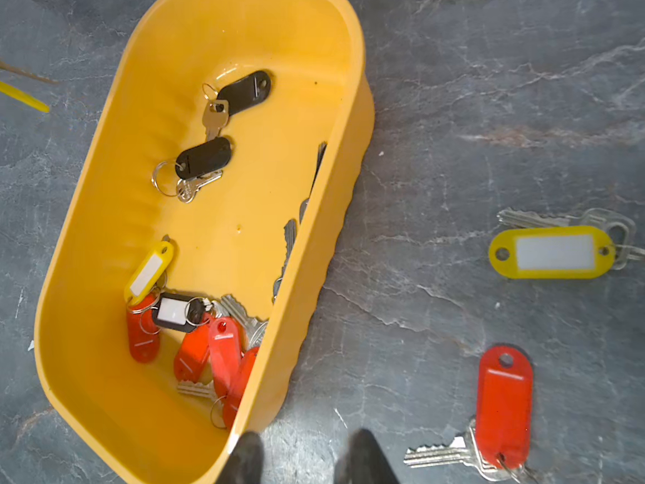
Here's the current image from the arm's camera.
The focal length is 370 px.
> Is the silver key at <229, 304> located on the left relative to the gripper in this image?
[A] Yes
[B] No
A
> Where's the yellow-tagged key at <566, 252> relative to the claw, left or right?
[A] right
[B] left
A
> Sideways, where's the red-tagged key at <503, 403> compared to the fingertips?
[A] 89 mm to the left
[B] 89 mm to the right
B
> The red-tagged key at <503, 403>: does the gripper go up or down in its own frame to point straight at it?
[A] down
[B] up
A
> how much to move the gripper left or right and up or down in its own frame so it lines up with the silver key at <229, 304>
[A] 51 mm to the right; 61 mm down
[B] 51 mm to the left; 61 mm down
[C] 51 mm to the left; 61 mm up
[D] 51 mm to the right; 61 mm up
B
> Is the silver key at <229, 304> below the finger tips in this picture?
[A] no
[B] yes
A
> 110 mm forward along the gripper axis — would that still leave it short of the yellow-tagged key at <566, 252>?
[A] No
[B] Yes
A
